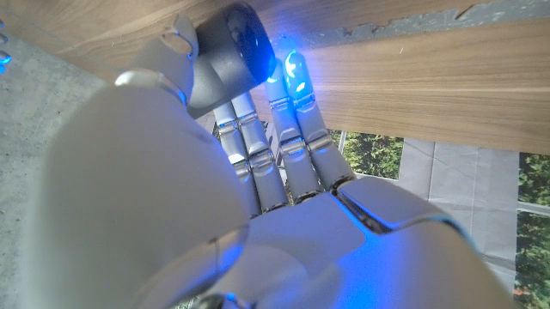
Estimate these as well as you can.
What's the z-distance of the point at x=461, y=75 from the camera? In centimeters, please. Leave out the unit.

19.5

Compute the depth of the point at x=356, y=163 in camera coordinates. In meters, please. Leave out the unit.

0.406

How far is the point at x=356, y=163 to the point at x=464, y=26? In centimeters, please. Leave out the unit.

27.7

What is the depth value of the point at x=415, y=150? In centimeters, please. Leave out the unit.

36.1

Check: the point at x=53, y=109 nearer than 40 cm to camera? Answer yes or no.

No

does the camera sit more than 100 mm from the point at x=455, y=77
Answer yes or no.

Yes

